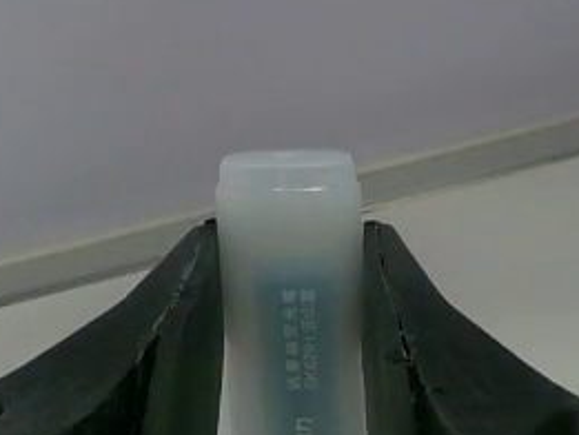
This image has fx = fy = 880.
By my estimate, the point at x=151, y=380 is eighty-seven millimetres from the camera.
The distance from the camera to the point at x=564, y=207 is four hundred fifty-seven millimetres.
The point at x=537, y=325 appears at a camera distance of four hundred twenty-one millimetres.
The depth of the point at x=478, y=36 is four hundred fifty-seven millimetres.
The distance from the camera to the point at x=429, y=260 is four hundred fifty-six millimetres.
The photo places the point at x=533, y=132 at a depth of five hundred two millimetres.
